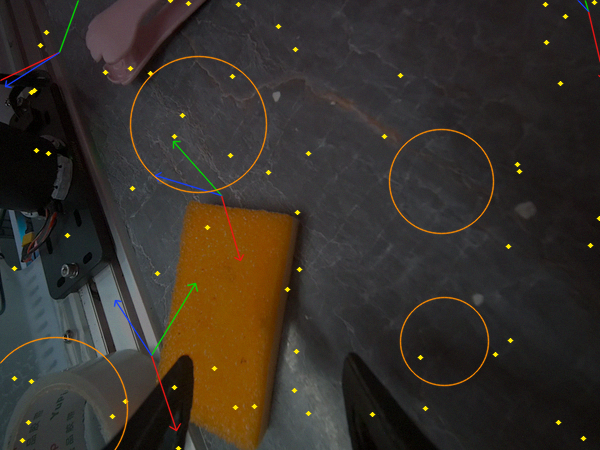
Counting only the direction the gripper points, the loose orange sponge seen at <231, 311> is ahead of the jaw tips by 48 millimeters.
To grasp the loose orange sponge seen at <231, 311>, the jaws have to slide left.
